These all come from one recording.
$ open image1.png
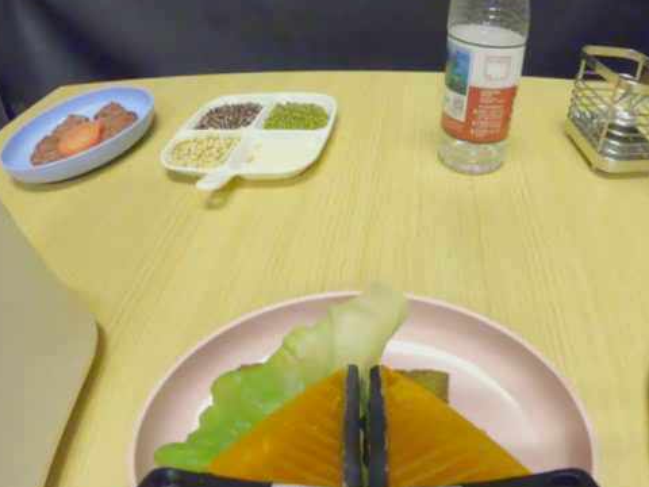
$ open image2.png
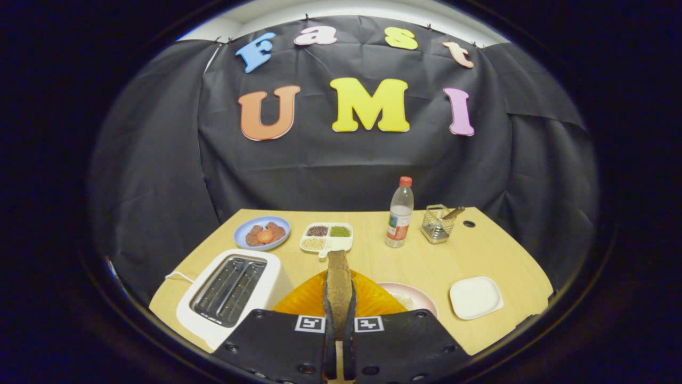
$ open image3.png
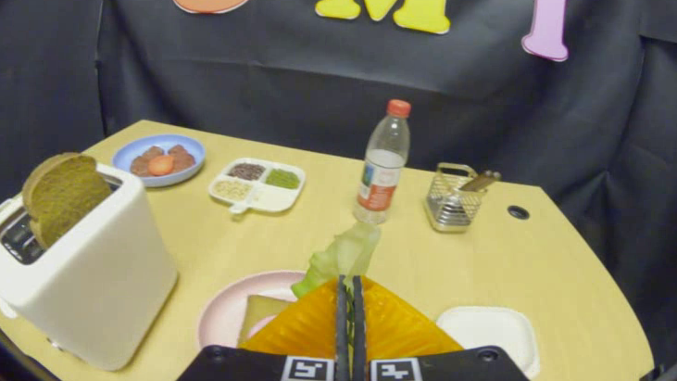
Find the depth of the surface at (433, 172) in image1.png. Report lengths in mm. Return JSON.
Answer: {"value_mm": 369}
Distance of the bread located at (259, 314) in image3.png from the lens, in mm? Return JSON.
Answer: {"value_mm": 276}
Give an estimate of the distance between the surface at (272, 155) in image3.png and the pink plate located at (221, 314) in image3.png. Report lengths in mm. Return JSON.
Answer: {"value_mm": 470}
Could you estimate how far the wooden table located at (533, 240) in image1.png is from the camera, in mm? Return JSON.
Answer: {"value_mm": 295}
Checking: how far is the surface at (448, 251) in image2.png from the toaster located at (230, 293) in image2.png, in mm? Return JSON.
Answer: {"value_mm": 555}
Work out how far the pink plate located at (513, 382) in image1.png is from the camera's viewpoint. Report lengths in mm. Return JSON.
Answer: {"value_mm": 195}
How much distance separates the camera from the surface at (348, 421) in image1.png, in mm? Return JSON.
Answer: {"value_mm": 110}
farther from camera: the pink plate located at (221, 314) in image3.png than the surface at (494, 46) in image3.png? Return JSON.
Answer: {"value": false}
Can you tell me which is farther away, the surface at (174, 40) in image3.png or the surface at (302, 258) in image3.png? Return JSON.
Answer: {"value": "surface at (174, 40) in image3.png"}
